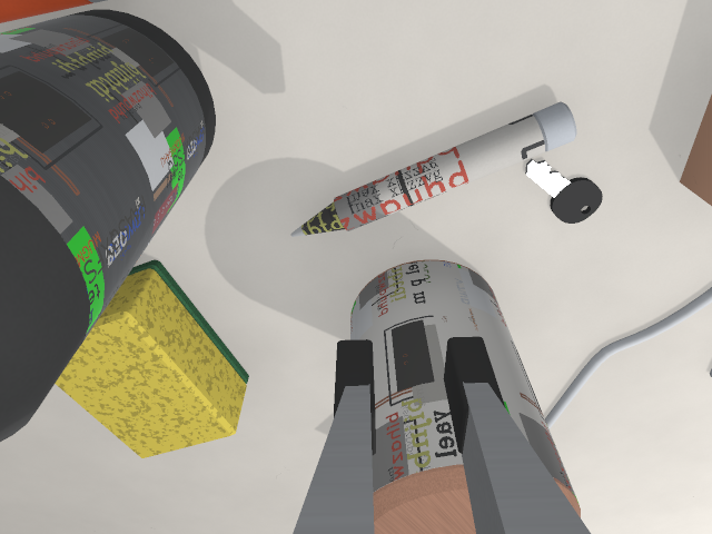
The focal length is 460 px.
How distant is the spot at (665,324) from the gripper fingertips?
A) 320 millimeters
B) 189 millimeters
B
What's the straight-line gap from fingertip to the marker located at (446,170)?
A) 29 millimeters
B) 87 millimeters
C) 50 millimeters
B
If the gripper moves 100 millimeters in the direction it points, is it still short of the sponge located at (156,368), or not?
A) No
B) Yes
A
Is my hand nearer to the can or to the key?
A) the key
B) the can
B
